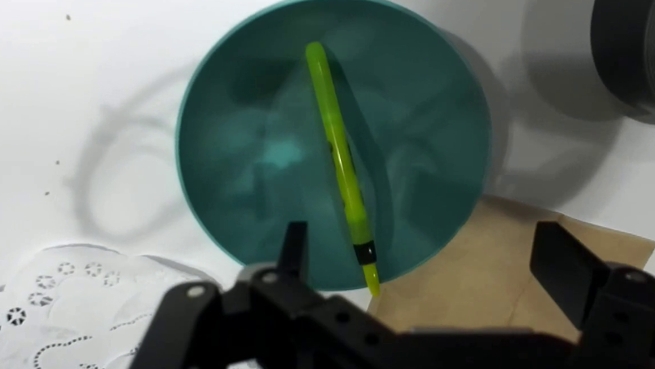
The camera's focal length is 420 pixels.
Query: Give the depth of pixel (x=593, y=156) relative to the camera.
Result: 0.31 metres
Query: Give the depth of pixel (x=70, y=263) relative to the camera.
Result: 0.31 metres
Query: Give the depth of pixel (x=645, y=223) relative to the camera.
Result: 0.34 metres
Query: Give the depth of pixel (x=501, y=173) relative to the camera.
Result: 0.31 metres
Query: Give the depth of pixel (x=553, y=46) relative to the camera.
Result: 0.27 metres
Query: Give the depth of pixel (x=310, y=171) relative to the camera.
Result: 0.29 metres
